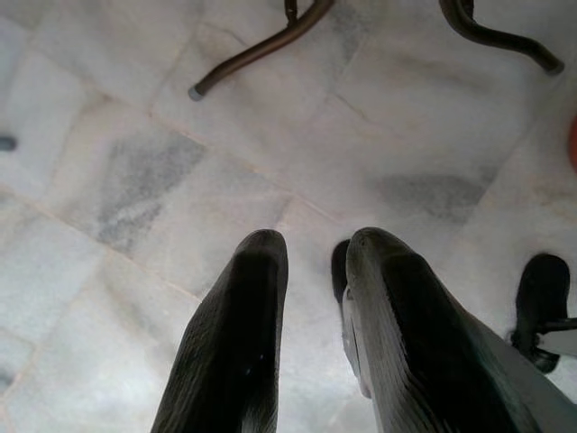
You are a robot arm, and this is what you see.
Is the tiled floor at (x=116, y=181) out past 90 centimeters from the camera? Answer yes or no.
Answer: no
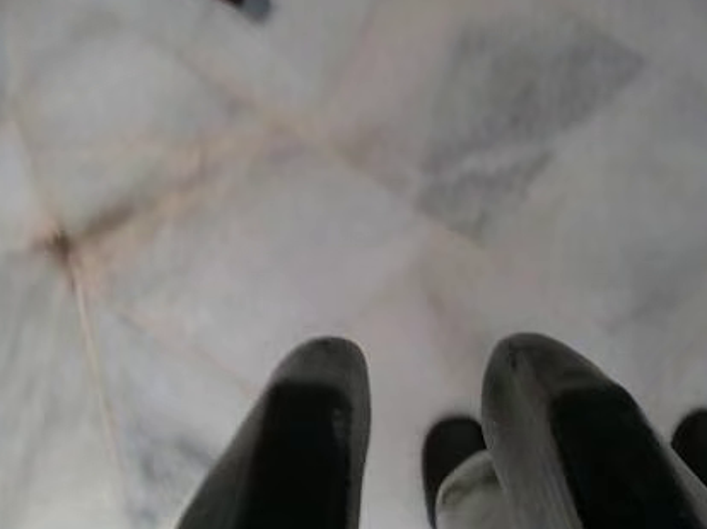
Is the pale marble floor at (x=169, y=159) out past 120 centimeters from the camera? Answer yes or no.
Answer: no
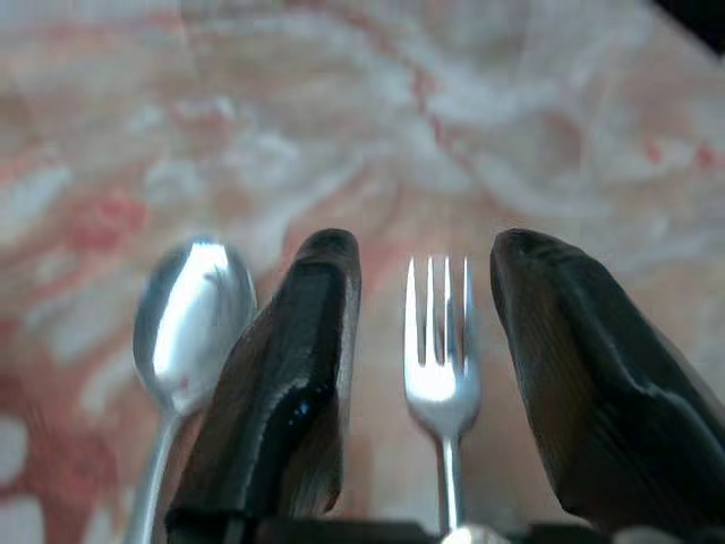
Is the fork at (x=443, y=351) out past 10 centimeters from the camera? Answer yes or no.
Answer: yes
